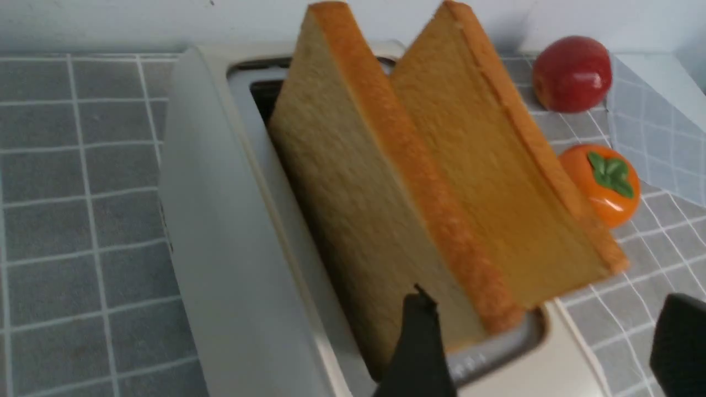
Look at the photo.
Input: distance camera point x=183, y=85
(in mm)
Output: Roughly 205mm.
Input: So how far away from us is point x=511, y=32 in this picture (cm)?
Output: Roughly 56cm.
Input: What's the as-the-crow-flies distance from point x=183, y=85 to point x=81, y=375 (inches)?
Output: Roughly 7in.
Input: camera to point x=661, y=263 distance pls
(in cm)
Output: Roughly 55cm.
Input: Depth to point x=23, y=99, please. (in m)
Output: Roughly 0.33m.
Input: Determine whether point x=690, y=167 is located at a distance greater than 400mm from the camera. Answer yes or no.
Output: Yes.
